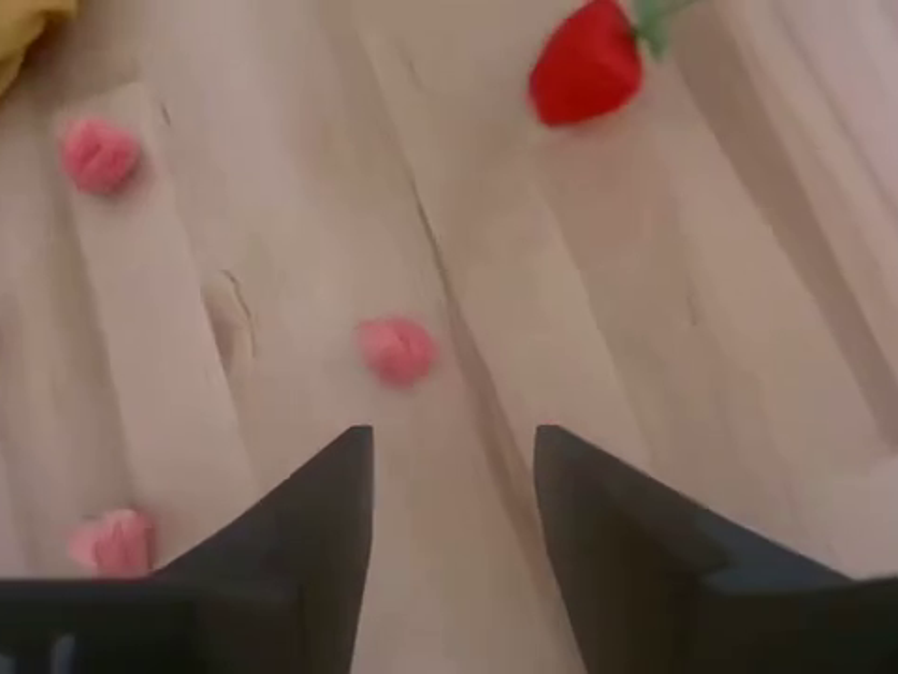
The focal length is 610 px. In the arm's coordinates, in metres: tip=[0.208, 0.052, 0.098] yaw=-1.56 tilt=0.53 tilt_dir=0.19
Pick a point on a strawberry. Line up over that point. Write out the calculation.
Strawberry: at (588, 60)
Going straight down, the gripper lands at: (464, 442)
Offset right in the picture ~ 0.045 m
Offset up in the picture ~ 0.133 m
Picture right, in the arm's axes = (cos(yaw), sin(yaw)) = (cos(-1.56), sin(-1.56)) = (0.011, -1.000)
Picture up, in the arm's axes = (-sin(yaw), cos(yaw)) = (1.000, 0.011)
Move = offset right * picture right + offset up * picture up = 0.045 * (0.011, -1.000) + 0.133 * (1.000, 0.011) = (0.133, -0.044) m
Target = tip + move = (0.208, 0.052) + (0.133, -0.044) = (0.341, 0.008) m
Length of the move = sqrt(0.133**2 + (-0.044)**2) = 0.140 m
Already lined up (within 0.02 m)? 0.140 >= 0.02, so no
